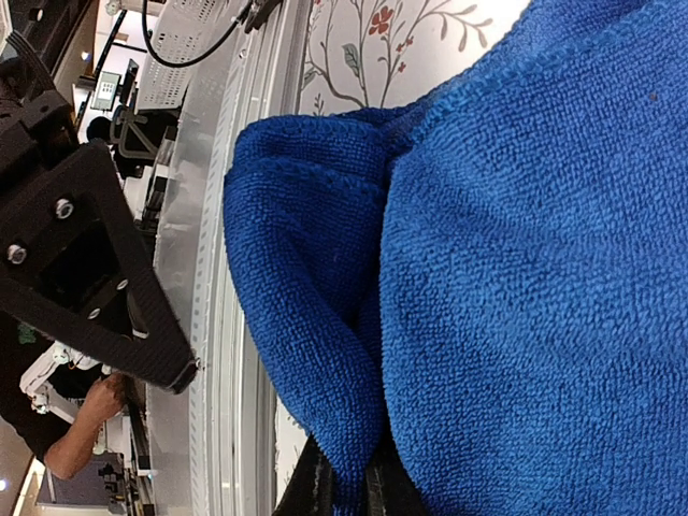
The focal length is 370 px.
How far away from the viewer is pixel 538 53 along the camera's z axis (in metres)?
0.064

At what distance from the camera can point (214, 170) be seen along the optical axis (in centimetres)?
30.9

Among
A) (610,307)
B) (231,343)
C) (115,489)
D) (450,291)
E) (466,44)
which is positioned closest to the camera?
(610,307)

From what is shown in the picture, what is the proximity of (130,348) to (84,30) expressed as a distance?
189.50 inches

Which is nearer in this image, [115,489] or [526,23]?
[526,23]

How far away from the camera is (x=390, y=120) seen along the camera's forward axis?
10.6cm

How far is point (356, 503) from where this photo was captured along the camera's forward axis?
0.060 metres

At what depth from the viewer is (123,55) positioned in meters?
3.155

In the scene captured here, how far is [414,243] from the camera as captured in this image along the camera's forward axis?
82 mm

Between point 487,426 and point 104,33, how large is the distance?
4.784 meters

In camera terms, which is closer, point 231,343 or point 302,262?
point 302,262

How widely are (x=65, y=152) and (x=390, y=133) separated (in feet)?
0.373

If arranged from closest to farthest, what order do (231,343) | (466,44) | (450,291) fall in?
(450,291), (466,44), (231,343)

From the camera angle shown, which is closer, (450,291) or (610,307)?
(610,307)

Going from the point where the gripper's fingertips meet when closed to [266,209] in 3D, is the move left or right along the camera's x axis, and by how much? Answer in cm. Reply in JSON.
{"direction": "left", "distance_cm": 2.0}

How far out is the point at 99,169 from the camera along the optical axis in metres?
0.096

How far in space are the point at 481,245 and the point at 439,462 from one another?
1.81 inches

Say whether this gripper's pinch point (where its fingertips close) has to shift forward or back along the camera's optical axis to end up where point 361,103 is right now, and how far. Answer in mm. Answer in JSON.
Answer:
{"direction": "forward", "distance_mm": 43}

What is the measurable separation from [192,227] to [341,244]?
0.301 m

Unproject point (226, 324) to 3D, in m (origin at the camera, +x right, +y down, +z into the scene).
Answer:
(-0.078, 0.045, 0.227)

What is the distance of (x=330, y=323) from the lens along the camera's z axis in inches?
3.22

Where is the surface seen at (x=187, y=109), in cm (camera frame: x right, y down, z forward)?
(-29.3, -27.0, 59.9)

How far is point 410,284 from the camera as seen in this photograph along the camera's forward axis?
0.264 feet

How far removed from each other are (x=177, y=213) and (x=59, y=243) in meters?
0.388

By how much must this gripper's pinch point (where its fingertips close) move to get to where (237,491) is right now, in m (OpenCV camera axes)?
(-0.070, 0.097, 0.098)

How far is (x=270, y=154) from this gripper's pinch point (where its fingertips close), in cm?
8.2

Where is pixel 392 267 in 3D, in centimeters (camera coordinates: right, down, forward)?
(1.1, 0.3, 8.5)
